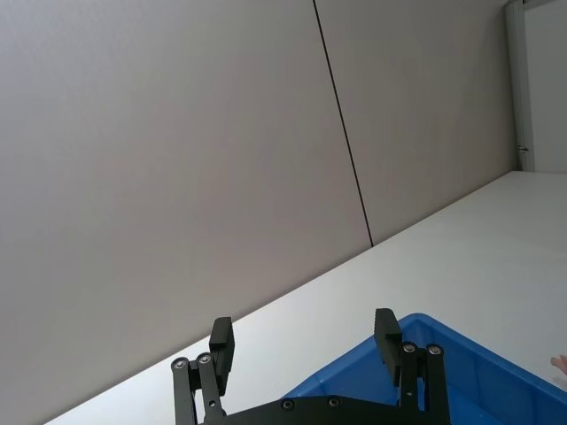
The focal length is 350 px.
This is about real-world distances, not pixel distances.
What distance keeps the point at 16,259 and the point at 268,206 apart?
12.75 inches

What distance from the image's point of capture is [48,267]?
0.412 metres

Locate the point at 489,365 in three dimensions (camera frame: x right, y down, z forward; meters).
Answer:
(0.161, 0.124, 0.271)

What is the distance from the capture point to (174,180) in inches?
18.61

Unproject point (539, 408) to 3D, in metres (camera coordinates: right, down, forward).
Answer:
(0.178, 0.141, 0.243)

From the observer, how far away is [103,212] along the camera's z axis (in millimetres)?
436

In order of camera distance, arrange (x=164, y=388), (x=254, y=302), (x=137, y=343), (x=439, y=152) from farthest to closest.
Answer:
(x=439, y=152) > (x=254, y=302) > (x=137, y=343) > (x=164, y=388)

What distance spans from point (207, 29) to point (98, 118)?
0.185 metres

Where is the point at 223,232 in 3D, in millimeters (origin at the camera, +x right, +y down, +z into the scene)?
(-90, 37, 514)

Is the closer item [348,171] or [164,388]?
[164,388]

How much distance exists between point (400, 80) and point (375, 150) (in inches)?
5.23

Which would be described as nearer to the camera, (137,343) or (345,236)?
(137,343)

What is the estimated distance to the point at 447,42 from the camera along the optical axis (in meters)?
0.652

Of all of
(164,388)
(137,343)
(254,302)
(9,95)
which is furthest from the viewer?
(254,302)

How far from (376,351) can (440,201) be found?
1.613ft

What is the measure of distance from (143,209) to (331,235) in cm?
30.6

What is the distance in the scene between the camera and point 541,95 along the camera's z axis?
2.244 feet

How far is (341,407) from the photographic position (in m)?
0.114

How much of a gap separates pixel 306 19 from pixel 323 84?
0.322 ft

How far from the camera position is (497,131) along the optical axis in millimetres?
754

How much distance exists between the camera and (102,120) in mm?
426

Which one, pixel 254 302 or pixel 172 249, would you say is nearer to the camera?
pixel 172 249

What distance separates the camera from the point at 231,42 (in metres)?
0.484
